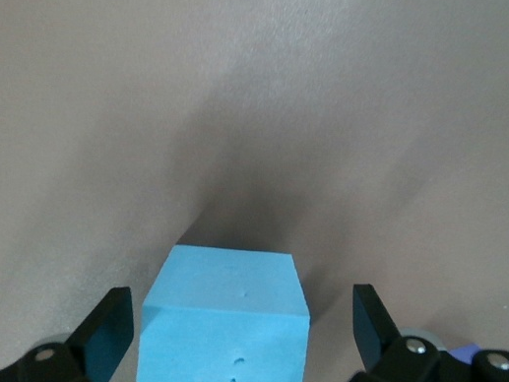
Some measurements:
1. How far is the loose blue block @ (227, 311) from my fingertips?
Estimated at 30 mm.
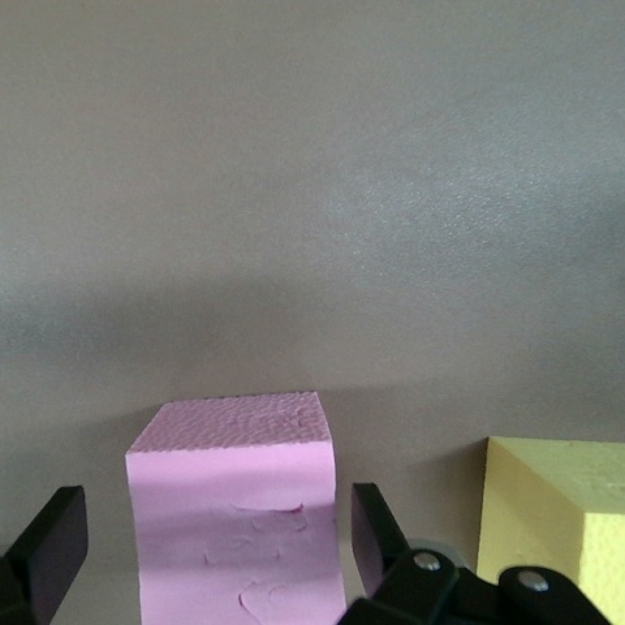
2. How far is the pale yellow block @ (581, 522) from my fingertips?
Estimated at 105 mm.
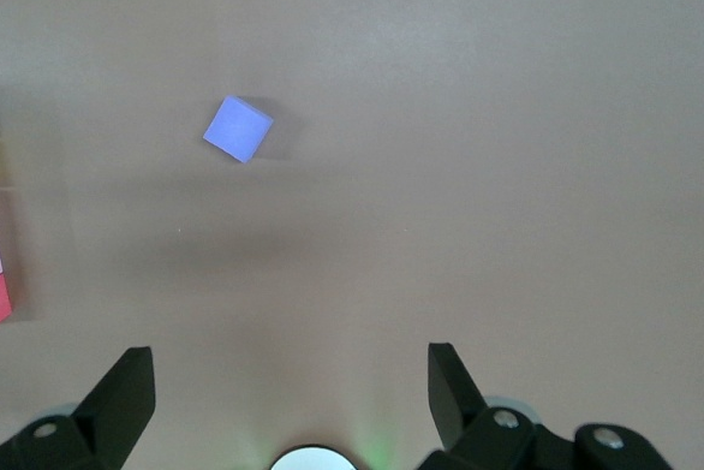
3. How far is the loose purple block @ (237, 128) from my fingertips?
Estimated at 424 mm.
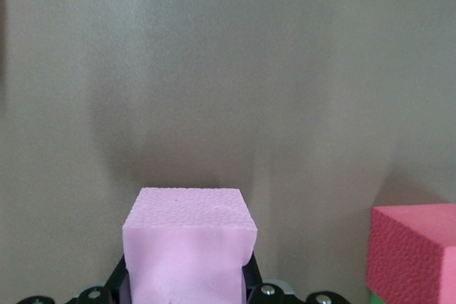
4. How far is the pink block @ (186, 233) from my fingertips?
Estimated at 43 mm.
